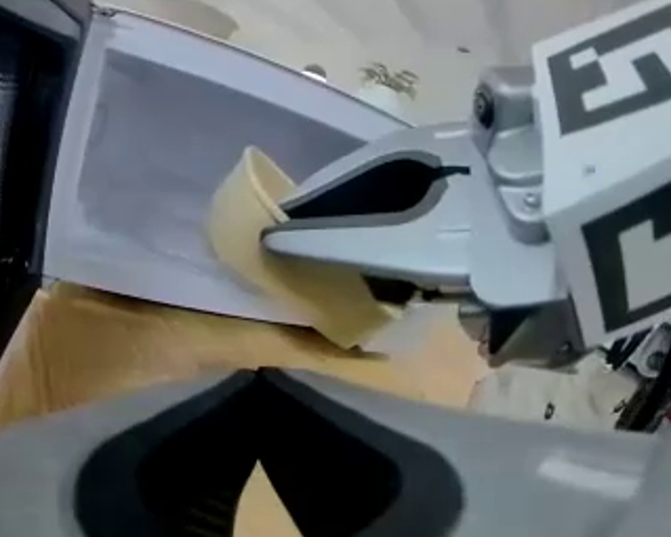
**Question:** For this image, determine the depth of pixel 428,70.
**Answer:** Approximately 4582 mm.

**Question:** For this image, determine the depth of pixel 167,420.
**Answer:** Approximately 65 mm.

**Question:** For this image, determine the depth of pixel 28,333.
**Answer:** Approximately 170 mm.

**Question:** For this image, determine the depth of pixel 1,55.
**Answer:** Approximately 70 mm.

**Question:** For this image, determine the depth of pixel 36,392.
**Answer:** Approximately 144 mm.

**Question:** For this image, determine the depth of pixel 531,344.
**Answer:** Approximately 108 mm.

